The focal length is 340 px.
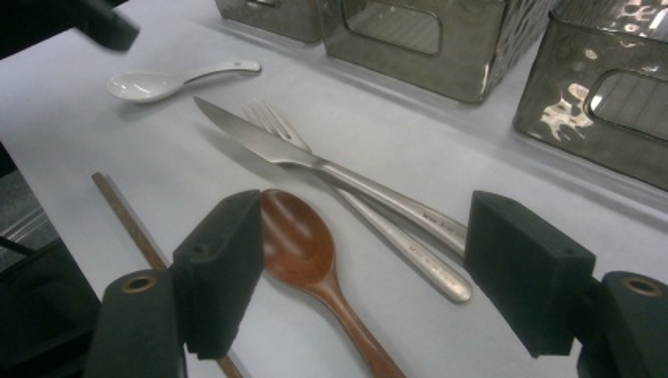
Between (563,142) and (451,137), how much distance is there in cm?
6.5

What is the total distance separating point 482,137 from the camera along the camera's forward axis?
0.752 feet

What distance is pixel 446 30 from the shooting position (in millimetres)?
216

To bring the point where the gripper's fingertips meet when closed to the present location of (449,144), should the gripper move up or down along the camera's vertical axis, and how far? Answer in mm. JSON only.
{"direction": "up", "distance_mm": 37}

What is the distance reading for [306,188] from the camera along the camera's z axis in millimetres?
226

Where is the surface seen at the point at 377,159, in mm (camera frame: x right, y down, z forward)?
(30, -20, 232)

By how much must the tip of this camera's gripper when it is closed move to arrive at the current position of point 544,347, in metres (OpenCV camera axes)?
(0.035, 0.026, -0.042)

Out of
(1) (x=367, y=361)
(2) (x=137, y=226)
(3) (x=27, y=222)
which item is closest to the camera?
(1) (x=367, y=361)

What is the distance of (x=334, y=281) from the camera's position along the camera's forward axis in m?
0.177

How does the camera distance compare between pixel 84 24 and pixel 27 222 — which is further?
pixel 27 222

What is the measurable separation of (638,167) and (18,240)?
1525 mm

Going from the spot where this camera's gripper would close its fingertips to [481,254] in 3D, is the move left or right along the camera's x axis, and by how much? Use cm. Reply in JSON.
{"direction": "right", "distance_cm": 3.0}

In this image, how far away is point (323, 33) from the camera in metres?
0.297

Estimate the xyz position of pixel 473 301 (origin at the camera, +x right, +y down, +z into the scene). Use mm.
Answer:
(69, 55, 168)

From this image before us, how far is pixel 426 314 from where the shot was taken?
16.8 centimetres

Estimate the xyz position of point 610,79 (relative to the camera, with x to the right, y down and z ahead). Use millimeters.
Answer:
(140, -55, 171)

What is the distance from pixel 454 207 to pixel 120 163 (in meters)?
0.249

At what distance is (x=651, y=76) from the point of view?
0.502ft

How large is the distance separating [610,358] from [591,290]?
1.3cm

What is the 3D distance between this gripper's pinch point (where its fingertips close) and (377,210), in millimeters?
93

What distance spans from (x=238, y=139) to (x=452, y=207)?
147 mm

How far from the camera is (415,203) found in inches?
7.78

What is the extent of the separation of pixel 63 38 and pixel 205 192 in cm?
35.6

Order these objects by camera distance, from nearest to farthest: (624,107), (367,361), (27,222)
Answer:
(367,361) → (624,107) → (27,222)

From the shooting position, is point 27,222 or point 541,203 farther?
point 27,222

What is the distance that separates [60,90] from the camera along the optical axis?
0.347 m

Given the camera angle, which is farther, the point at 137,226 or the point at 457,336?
the point at 137,226
